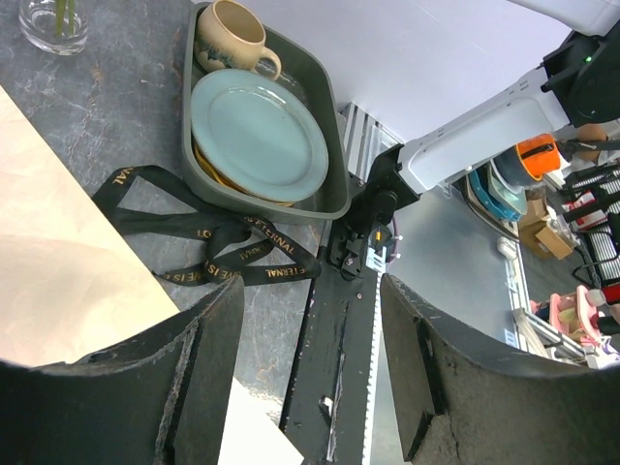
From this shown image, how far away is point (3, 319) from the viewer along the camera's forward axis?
0.322 m

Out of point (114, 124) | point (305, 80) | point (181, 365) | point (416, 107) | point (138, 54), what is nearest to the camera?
point (181, 365)

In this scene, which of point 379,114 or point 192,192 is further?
point 379,114

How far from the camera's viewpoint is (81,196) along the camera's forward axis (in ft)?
1.306

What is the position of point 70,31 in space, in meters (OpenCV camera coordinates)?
(-0.298, -0.247, 0.456)

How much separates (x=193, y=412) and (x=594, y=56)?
1.404 ft

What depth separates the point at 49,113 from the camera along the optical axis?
42.2 centimetres

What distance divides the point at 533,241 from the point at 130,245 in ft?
10.643

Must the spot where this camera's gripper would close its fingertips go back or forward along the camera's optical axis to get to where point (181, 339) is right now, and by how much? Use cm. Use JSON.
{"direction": "back", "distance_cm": 6.5}

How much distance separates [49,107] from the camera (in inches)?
16.75

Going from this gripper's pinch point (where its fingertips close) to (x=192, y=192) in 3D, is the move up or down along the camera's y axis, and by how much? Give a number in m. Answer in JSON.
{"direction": "up", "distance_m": 0.072}

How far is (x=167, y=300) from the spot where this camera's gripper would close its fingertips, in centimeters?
30.7

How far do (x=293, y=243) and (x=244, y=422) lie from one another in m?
0.207

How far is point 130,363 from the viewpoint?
0.219 ft

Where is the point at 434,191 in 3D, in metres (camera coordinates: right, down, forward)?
(0.268, -0.097, 0.853)

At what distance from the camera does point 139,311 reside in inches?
15.17

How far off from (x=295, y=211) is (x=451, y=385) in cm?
42.6

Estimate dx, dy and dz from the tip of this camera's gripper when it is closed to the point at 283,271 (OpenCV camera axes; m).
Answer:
(-0.041, 0.032, 0.363)

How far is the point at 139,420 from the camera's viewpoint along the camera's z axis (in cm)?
6.0

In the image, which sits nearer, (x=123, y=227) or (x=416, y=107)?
(x=123, y=227)

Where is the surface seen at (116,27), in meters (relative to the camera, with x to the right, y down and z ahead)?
(-0.281, -0.292, 0.530)

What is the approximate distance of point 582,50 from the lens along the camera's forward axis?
364 mm

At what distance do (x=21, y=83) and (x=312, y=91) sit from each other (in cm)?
43.3

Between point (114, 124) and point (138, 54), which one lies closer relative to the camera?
point (114, 124)

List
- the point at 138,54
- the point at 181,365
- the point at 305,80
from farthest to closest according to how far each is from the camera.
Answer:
the point at 305,80 → the point at 138,54 → the point at 181,365

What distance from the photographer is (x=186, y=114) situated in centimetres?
45.7
